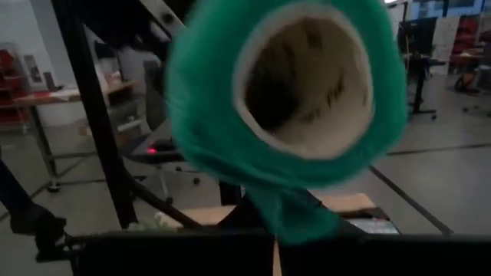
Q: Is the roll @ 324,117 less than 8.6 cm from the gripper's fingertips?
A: yes
